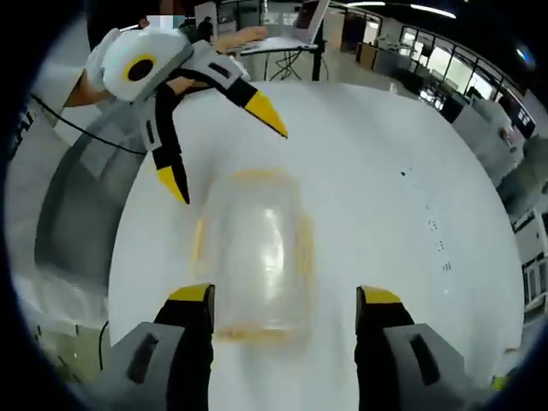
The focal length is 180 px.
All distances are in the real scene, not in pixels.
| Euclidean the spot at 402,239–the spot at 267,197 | 9.1 inches |
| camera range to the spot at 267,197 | 11.2 inches |
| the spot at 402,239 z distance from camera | 9.6 inches |
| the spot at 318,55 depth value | 23.1 inches |
